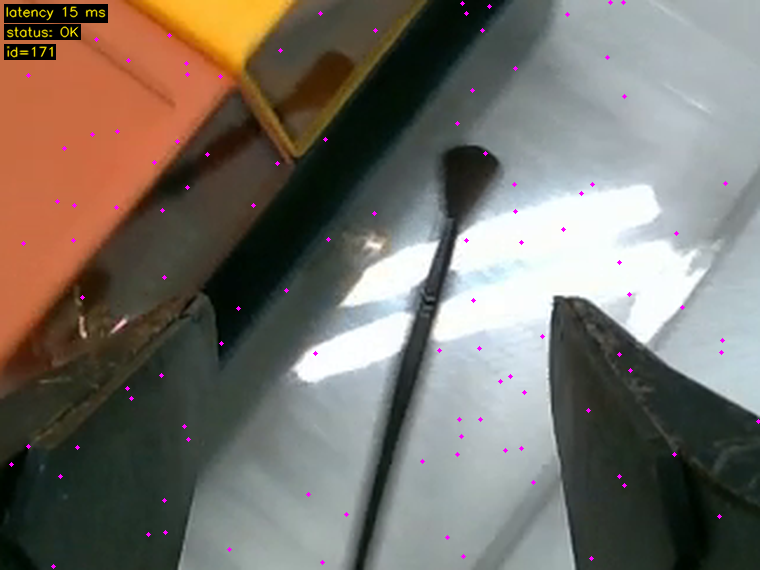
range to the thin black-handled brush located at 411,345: 44.5 centimeters.
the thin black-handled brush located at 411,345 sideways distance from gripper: Right: 0.4 centimeters.
